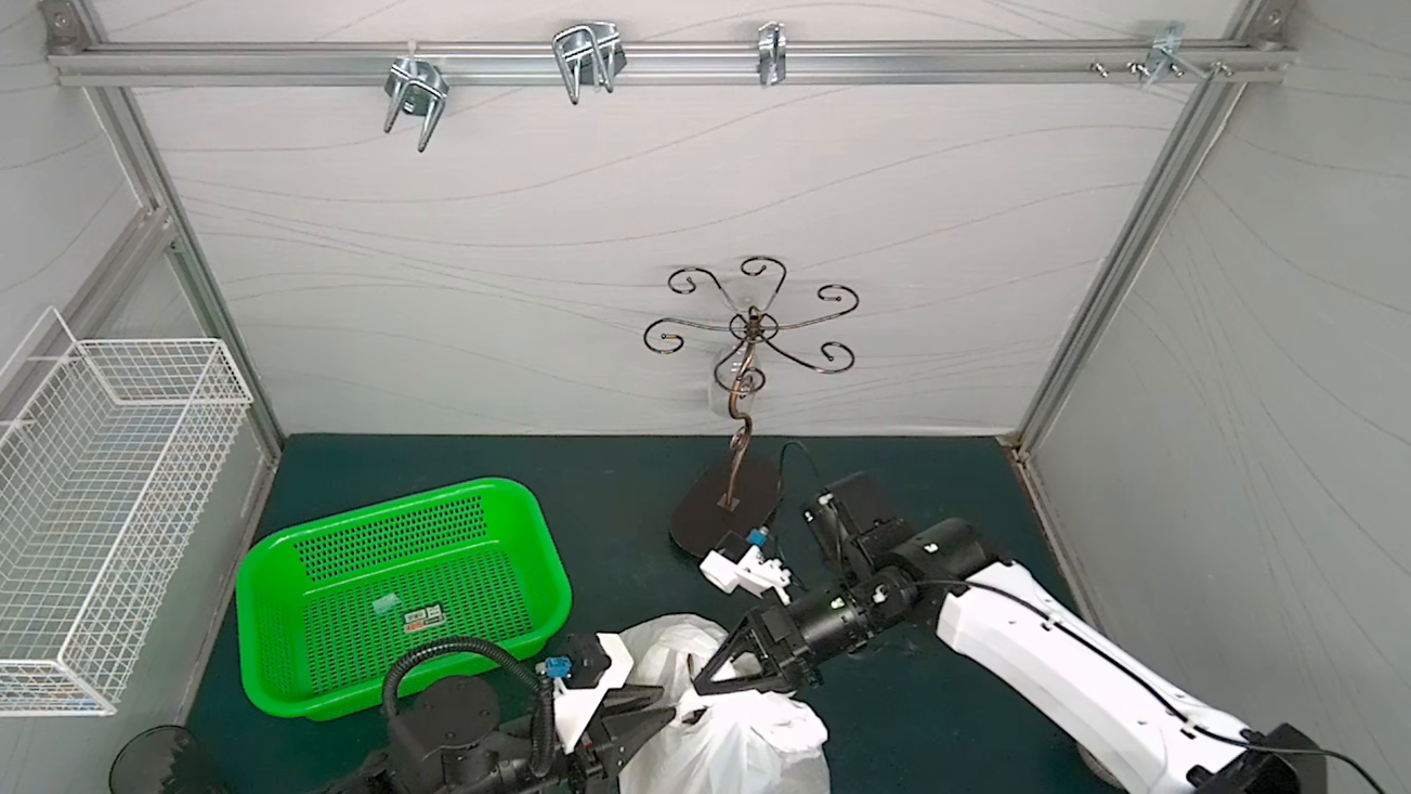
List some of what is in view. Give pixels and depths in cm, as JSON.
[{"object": "bronze scroll hanger stand", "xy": [730, 505], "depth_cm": 113.1}]
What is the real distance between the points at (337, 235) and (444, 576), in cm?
45.7
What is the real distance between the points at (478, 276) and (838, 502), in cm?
62.9
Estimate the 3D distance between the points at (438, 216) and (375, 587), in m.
0.484
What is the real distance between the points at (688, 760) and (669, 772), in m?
0.023
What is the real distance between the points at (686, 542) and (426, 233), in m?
0.524
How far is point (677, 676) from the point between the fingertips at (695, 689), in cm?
3.4
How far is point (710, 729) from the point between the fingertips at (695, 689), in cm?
3.7
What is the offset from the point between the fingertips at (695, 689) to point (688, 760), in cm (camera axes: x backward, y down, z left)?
0.3, 6.2, 0.7
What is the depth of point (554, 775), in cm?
64.1
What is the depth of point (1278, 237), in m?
0.838
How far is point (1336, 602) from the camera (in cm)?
74.0
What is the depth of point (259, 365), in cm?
115.1
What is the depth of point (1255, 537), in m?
0.828
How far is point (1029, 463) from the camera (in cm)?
127.8
